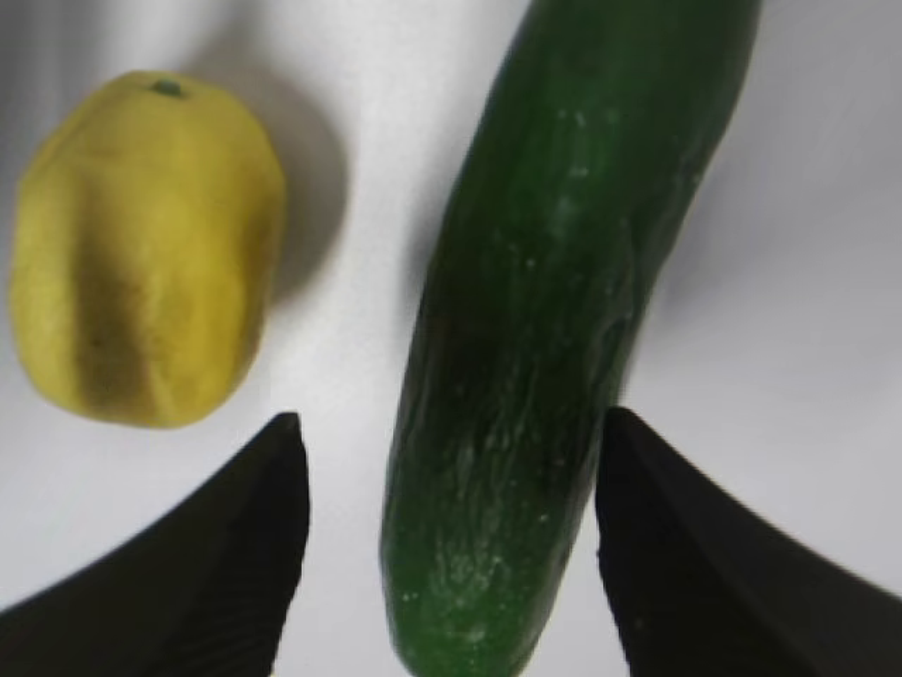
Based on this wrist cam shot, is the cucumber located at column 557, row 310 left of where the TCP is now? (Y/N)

N.

